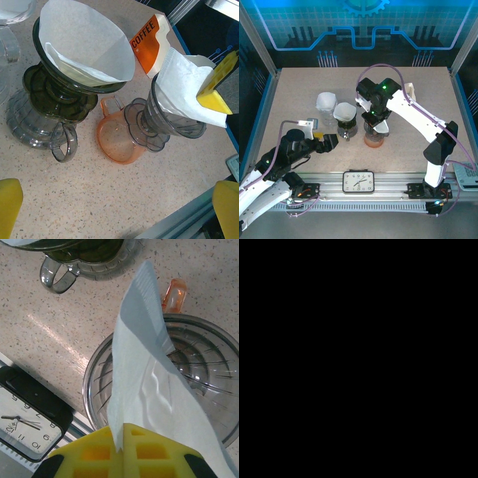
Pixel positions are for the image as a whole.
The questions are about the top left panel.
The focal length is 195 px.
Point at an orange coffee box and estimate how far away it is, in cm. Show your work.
Location: (149, 42)
Edges: (139, 61), (169, 28)
Span in the image = √((169 - 139)² + (61 - 28)²) = 45 px
True span ≈ 11.7 cm
Distance from the camera = focal length · true span / span in the image = 195 · 11.7 / 45 = 50.7 cm
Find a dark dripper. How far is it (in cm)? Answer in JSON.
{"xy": [55, 99], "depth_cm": 23.8}
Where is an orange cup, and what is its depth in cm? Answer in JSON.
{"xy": [116, 140], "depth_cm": 38.6}
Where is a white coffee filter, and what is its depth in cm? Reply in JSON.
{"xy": [181, 87], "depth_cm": 22.5}
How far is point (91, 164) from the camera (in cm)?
33.9
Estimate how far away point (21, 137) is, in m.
0.271
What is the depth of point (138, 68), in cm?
55.2
